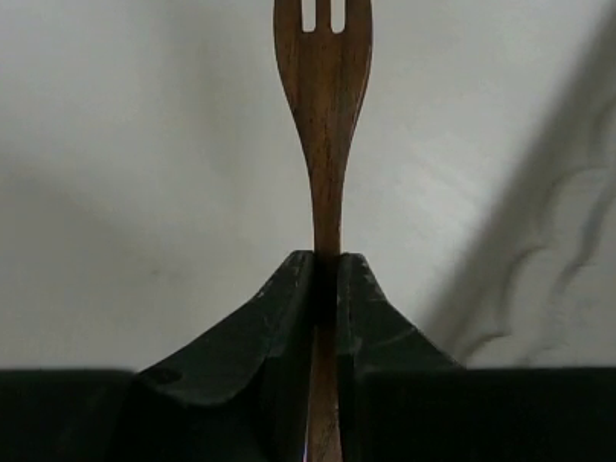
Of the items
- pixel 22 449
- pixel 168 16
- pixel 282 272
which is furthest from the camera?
pixel 168 16

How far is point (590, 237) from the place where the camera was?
8.99 inches

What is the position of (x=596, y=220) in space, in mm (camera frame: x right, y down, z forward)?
(114, -4, 227)

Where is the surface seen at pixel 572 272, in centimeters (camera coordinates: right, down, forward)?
(10.5, 1.7, 23.1)

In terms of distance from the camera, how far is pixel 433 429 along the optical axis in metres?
0.032

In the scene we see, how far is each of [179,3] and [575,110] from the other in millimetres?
160

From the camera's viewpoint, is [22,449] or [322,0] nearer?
[22,449]

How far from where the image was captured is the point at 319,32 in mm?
137

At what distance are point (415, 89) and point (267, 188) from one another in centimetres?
7.0

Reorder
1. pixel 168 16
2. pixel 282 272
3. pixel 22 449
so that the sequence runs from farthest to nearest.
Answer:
pixel 168 16 > pixel 282 272 > pixel 22 449

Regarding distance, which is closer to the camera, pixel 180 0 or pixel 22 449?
pixel 22 449

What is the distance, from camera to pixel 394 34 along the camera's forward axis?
230 millimetres

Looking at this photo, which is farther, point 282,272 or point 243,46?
point 243,46

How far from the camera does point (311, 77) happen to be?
0.138m

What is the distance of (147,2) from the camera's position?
225 mm

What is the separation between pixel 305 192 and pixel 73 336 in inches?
3.92

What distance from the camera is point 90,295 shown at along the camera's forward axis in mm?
227

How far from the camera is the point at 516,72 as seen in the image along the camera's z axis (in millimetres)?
233

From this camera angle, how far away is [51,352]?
227 mm

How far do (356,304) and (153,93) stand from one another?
0.152 metres

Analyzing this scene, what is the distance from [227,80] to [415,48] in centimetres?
7.5

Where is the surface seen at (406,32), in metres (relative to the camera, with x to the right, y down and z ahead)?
(0.039, -0.079, 0.231)

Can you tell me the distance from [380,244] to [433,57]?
78 millimetres
